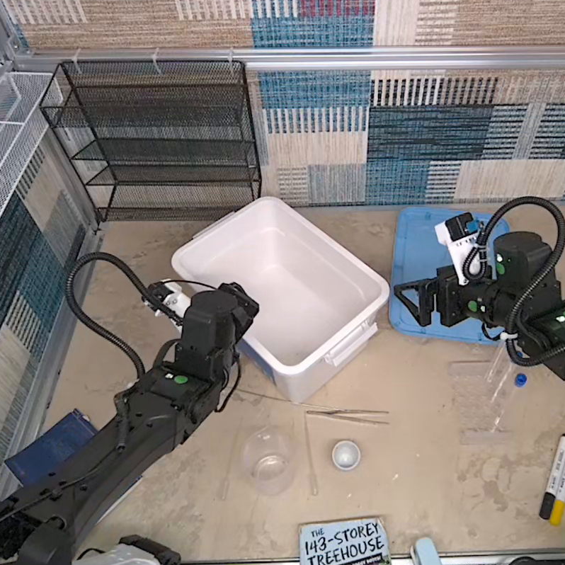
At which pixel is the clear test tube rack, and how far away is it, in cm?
(484, 413), 90.9 cm
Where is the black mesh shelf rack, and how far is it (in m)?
(127, 127), 1.106 m
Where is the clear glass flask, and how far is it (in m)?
(270, 459), 0.885 m
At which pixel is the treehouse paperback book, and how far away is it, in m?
(343, 554), 0.758 m
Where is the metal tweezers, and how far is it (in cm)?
(352, 414), 91.8 cm
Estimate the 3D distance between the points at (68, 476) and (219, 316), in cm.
23.3
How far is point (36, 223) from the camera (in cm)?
104.7
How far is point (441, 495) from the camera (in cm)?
84.1
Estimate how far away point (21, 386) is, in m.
0.972
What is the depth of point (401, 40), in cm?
97.5
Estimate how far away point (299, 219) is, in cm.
98.3
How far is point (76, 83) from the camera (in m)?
0.972
